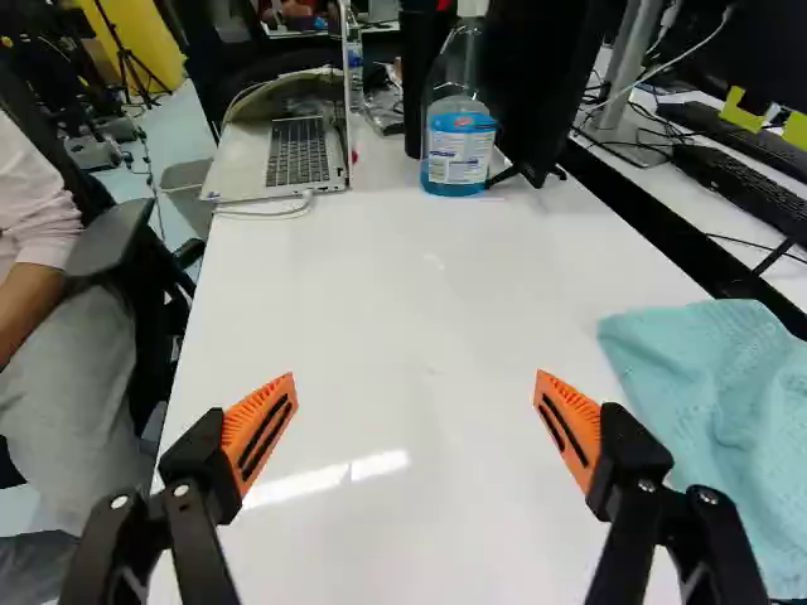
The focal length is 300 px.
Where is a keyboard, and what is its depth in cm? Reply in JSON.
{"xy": [298, 154], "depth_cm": 54.4}
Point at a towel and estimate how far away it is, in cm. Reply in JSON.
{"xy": [713, 372], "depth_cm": 26.0}
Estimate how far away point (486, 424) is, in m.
0.26
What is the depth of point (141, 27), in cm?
245.1
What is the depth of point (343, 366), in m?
0.29
